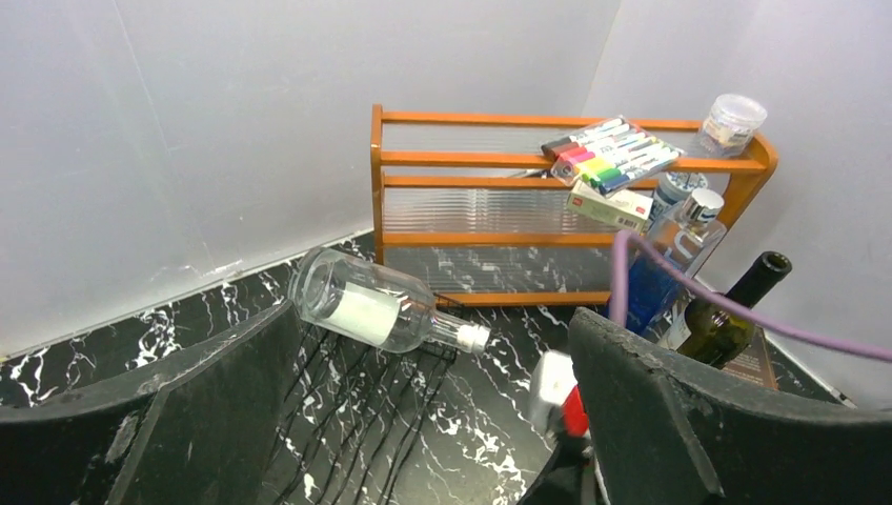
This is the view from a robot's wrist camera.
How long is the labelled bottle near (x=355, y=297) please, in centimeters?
It comes to about 23.3 centimeters.
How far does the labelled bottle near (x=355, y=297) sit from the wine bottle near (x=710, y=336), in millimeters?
Straight line: 407 millimeters.
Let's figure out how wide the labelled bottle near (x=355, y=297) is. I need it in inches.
3.6 inches
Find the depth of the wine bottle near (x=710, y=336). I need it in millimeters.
The depth is 511 millimeters.
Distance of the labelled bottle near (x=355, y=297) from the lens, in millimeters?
The depth is 529 millimeters.
